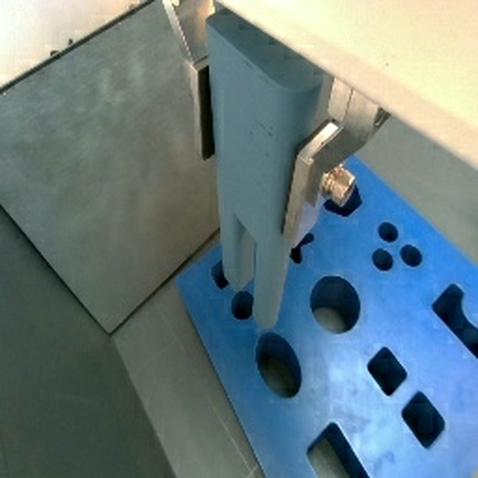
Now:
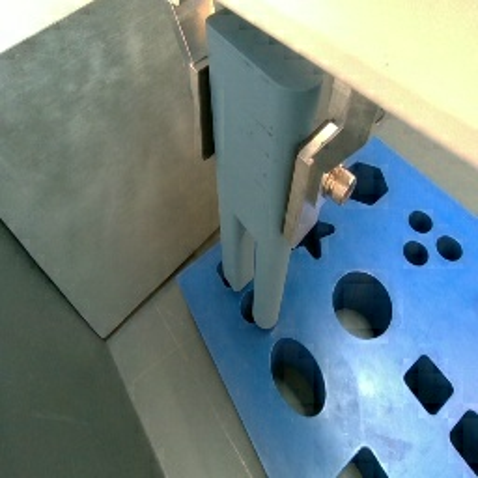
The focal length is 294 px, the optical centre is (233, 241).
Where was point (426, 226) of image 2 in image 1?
[393, 236]
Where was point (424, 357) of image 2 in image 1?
[385, 349]
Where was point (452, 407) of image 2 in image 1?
[405, 390]
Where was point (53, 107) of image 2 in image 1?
[65, 127]
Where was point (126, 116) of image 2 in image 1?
[129, 134]
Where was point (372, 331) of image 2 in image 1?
[343, 326]
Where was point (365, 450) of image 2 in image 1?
[332, 425]
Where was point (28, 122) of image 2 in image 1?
[44, 141]
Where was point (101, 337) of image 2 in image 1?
[107, 332]
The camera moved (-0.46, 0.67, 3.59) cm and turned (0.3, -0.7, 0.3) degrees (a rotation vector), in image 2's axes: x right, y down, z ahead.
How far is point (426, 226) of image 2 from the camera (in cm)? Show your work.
Same point in image 1: (393, 236)
Lens distortion: small
With the camera's turn undone = (393, 236) rotated by (-0.3, 0.7, -0.3) degrees = (398, 237)
Disparity in x = 398 - 426 = -28 px
Pixels from centre = 398 - 233 = 165 px
Depth = (focal length × move right - pixels from centre × move ahead) / disparity = (294 × (-0.46) - 165 × 3.59) / (-28) = (-135.24 - 592.35) / (-28) = -727.59 / (-28) = 26.0 cm
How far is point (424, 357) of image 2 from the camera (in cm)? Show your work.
Same point in image 1: (385, 349)
Lens distortion: small, but non-square pixels can throw off triangulation
Depth by eye ≈ 20.2 cm
